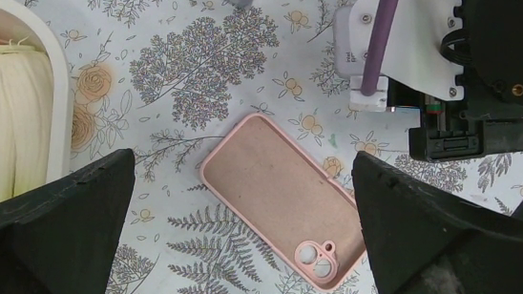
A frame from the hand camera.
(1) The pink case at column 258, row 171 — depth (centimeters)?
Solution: 31.1 cm.
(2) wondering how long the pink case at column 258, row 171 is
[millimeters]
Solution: 153 mm.
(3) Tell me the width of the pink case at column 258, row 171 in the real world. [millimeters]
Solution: 75 mm.
